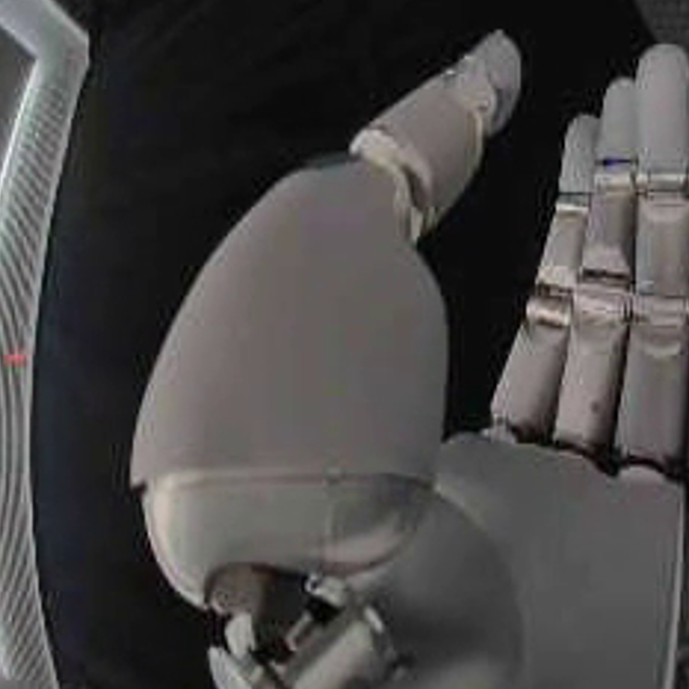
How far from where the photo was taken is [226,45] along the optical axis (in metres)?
1.07

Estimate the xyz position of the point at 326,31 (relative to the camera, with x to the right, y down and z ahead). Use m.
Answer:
(-0.077, -0.616, 0.891)

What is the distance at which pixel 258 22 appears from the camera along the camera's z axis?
3.347 feet

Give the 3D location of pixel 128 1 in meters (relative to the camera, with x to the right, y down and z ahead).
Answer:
(-1.059, -1.094, 1.441)

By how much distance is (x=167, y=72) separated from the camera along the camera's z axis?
1.18 metres

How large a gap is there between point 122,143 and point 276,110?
665mm

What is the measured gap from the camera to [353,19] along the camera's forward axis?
855 millimetres

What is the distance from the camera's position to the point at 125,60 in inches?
52.77

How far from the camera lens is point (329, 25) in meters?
0.89

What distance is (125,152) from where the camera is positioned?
120.8 cm

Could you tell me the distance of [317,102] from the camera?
872mm

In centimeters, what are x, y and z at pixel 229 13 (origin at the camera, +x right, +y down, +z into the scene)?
(-42.0, -79.0, 109.2)

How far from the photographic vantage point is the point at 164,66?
47.20 inches
